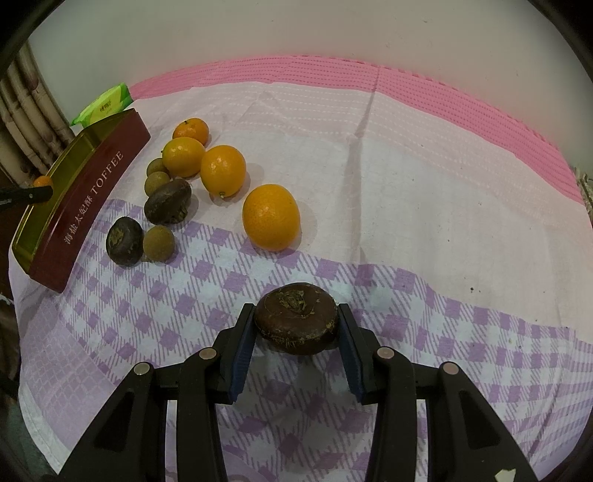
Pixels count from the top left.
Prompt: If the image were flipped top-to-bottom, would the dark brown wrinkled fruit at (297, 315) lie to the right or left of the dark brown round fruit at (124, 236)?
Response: right

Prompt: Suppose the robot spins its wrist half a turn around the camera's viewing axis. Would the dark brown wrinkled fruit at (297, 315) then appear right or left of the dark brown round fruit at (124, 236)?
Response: left

